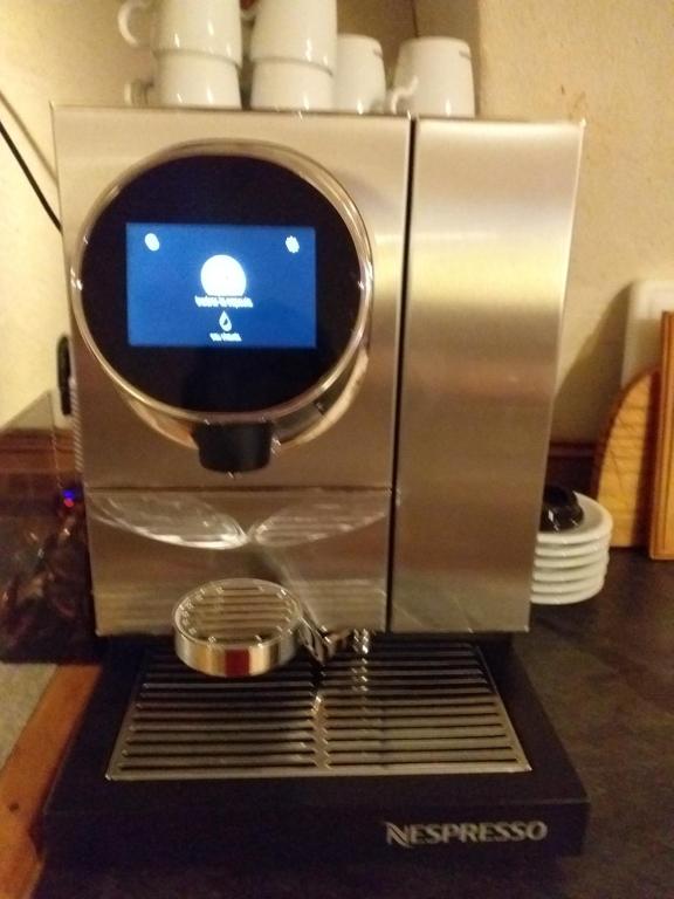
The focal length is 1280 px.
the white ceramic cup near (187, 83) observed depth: 84.6cm
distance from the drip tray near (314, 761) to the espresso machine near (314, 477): 19.2cm
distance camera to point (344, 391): 84.3cm
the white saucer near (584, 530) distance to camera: 106.6cm
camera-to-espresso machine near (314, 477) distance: 87.0cm
